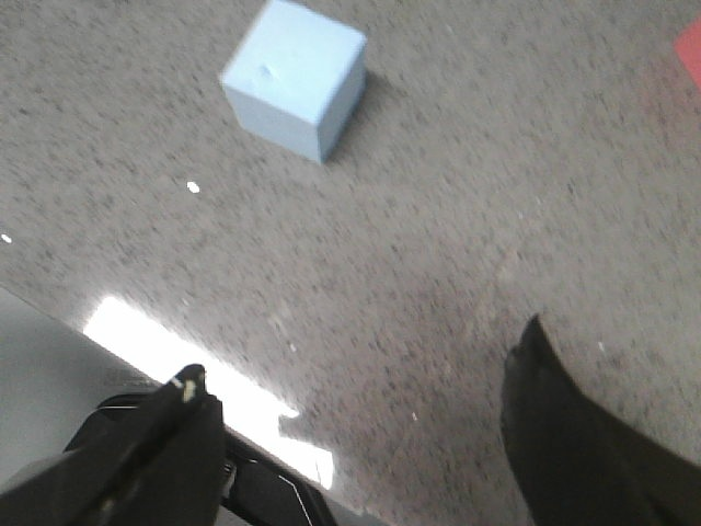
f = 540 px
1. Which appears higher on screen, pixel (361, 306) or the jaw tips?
pixel (361, 306)
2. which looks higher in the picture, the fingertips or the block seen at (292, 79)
the block seen at (292, 79)
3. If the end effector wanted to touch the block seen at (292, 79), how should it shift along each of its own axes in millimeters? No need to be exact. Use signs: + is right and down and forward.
-34, -55, 207
